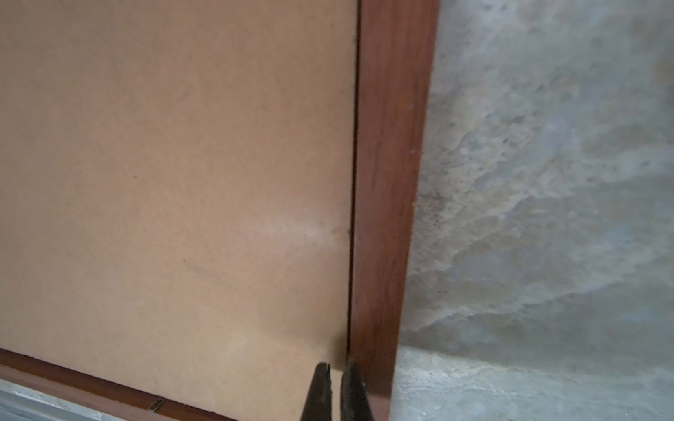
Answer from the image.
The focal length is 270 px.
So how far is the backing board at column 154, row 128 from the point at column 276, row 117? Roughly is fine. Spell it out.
four centimetres
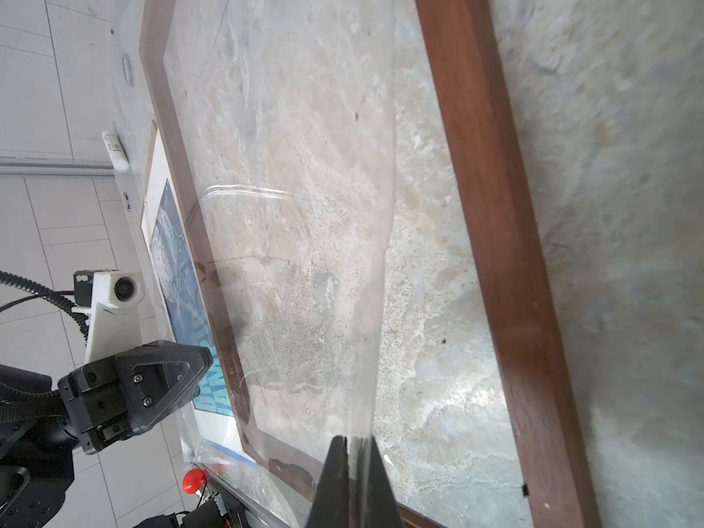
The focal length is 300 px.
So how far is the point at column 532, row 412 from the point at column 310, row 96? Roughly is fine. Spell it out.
seventeen centimetres
